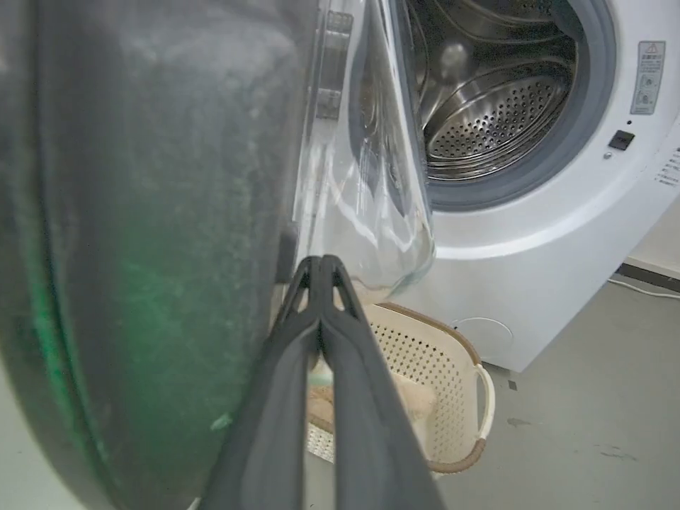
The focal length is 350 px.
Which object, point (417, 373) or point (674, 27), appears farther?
point (417, 373)

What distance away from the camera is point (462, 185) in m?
0.534

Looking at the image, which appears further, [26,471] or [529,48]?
[529,48]

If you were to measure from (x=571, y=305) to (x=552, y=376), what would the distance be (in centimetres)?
26.0

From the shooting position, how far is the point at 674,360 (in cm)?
84.0

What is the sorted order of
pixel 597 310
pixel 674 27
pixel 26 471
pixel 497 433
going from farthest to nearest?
pixel 597 310
pixel 497 433
pixel 26 471
pixel 674 27

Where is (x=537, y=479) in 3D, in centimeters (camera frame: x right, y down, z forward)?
(32.5, 37.1, 57.2)

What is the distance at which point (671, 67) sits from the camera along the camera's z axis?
0.372 m

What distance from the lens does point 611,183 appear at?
1.511ft

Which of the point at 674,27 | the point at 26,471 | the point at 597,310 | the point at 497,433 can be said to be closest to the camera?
the point at 674,27

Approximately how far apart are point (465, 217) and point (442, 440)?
0.343 metres

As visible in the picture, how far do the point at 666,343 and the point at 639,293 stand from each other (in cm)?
19.5

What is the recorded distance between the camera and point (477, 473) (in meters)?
0.563

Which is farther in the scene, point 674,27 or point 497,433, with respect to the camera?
point 497,433

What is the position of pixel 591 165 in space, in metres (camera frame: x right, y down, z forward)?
(0.333, -0.119, 0.457)

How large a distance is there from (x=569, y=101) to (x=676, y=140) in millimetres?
129

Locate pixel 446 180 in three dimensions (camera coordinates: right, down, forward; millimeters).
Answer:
(167, -116, 547)

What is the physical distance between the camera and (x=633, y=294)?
3.342ft

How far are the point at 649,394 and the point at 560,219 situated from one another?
1.830 feet

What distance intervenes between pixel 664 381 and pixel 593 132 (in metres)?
0.701

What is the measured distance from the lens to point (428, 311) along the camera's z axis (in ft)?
2.130

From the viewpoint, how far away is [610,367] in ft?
2.585

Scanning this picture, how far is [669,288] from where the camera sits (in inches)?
41.64
